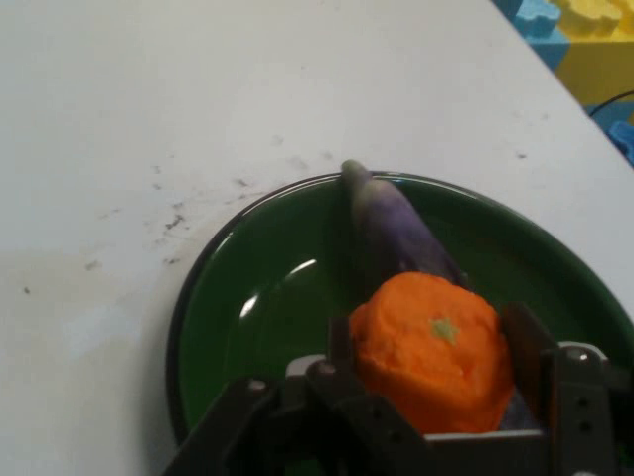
**Based on this photo, what's the distance between the spot at x=387, y=385 and the spot at x=273, y=122, in centimeters? Just the number.**
26.6

**Does the spot at x=273, y=122 lie beyond 30 centimetres of the camera?**
yes

**Say the depth of the spot at x=217, y=41. Measure in centimeters. Just the number.**
44.1

**When you look at this photo, can you tell me which of the two, the spot at x=4, y=144 or the spot at x=389, y=163, is positioned farther away from the camera that took it?**
spot at x=389, y=163

**What depth would a depth sensor at the camera report for the spot at x=387, y=385, in centimeters? Just the number.**
15.9

**Let me check the distance from the spot at x=25, y=112 to the spot at x=217, y=41. Measure in centimeters. Just the number.**
14.9

**Quick one: depth of the spot at x=25, y=112, in centimeters? Just the number.**
35.3

**Please report the distance between the lens and the spot at x=405, y=145. Measure in centimeters. Just the number.**
40.9

